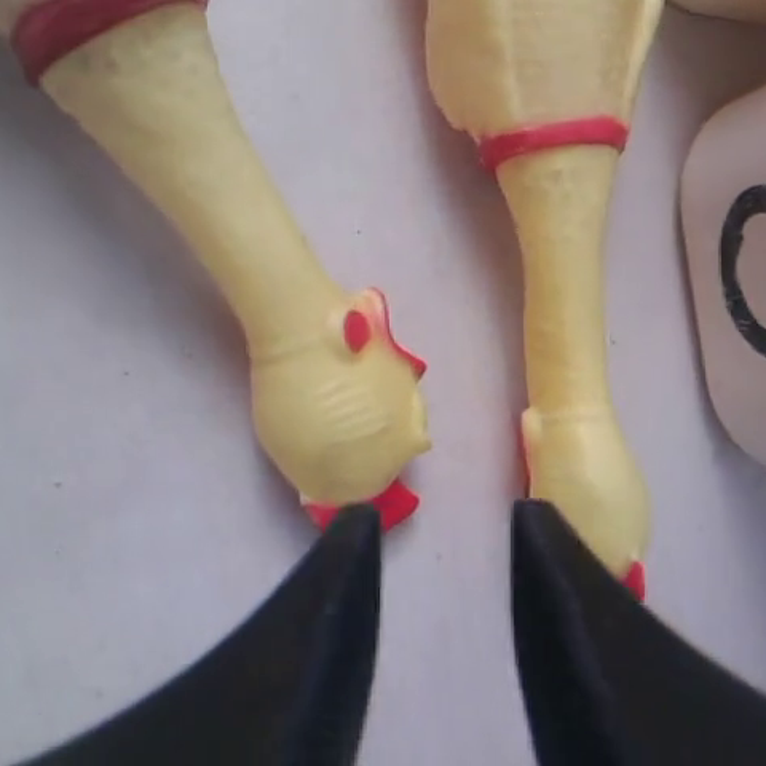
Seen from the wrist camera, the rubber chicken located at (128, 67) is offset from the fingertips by 0.071m to the left.
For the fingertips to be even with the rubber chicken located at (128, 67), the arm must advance 0.091m.
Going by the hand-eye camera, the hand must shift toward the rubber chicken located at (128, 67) up.
